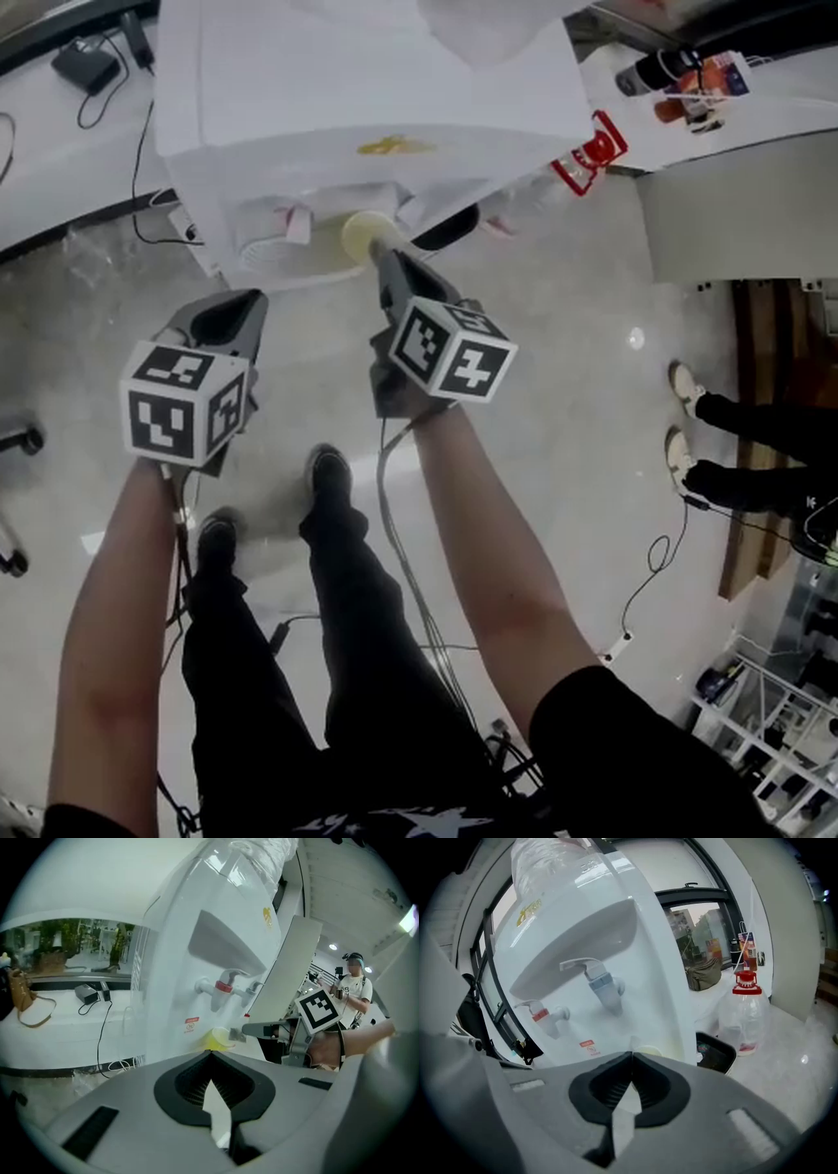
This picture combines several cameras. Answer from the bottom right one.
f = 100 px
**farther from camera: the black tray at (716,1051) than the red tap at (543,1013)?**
yes

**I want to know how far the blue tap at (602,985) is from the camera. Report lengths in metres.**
It's 0.096m away.

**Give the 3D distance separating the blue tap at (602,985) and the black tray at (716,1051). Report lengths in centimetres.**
I get 61.9cm.

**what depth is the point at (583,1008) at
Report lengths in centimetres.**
15.7cm from the camera.

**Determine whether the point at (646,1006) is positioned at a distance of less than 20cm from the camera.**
yes

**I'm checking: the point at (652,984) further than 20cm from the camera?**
no

